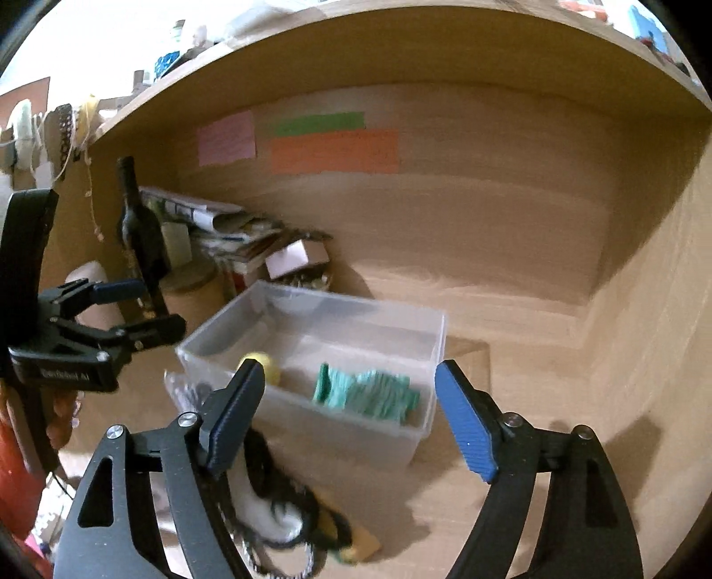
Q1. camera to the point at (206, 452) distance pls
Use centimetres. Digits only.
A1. 6.0

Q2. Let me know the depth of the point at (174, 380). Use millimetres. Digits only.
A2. 221

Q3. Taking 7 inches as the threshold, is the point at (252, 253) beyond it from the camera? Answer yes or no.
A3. yes

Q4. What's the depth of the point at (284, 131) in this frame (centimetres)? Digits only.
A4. 36.3

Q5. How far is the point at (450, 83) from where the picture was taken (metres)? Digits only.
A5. 0.251

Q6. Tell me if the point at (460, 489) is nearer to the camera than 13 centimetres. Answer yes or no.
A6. no

